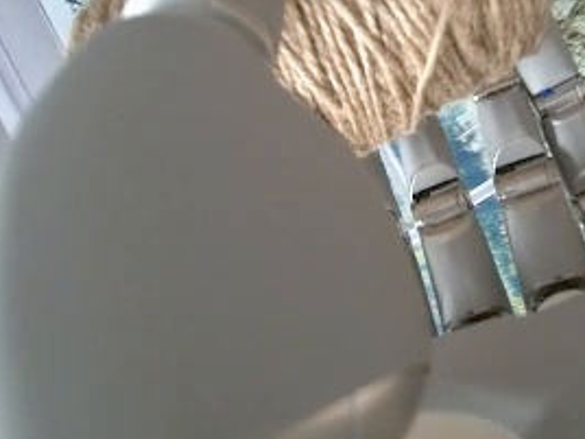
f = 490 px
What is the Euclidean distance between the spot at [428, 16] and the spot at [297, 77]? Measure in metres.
0.031
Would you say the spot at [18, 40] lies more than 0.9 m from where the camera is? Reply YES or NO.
NO
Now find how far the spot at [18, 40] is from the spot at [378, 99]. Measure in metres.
0.477
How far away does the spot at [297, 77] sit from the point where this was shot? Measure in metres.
0.108
